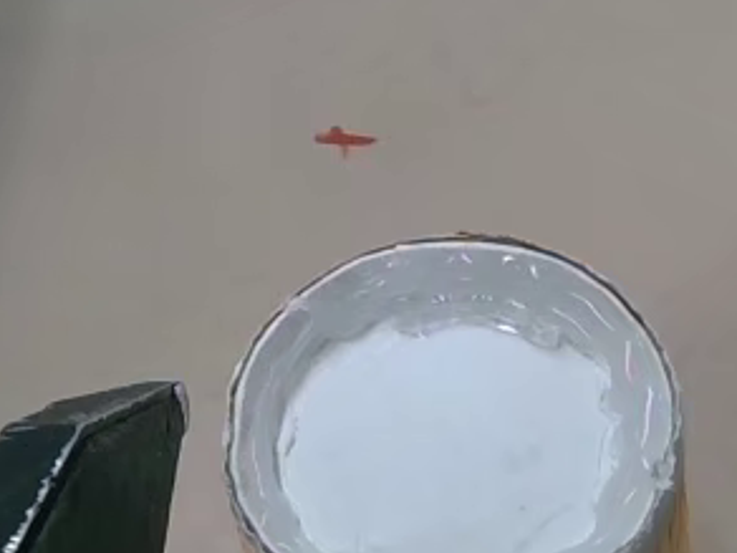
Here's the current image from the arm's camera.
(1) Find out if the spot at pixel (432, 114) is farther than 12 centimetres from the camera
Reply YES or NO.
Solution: YES
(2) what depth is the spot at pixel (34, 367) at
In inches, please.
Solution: 9.1 inches
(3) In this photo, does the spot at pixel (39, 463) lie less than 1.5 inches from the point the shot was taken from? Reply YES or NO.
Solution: NO
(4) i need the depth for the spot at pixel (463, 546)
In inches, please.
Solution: 4.2 inches
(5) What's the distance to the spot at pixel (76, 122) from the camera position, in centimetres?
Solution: 29.2 centimetres
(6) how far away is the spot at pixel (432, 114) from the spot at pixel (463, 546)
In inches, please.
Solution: 7.3 inches
